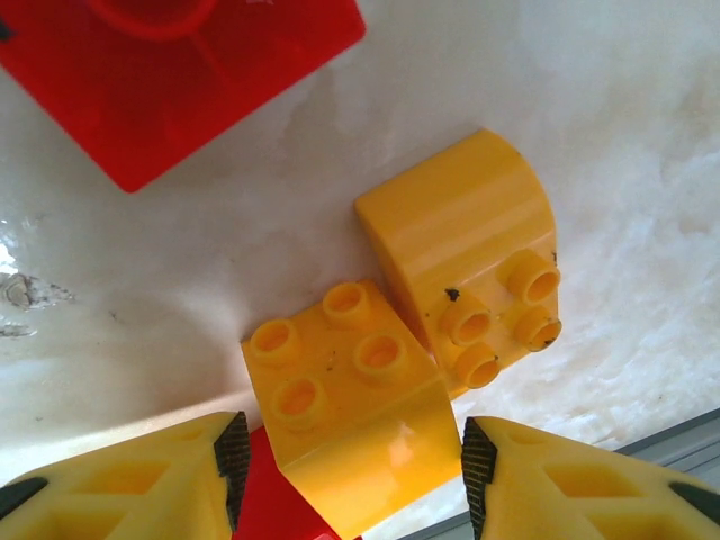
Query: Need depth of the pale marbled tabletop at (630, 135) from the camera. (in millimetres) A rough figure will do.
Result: 107 mm
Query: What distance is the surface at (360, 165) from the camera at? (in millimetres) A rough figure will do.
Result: 83 mm
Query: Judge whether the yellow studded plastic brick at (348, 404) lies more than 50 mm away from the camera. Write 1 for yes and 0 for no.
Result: 1
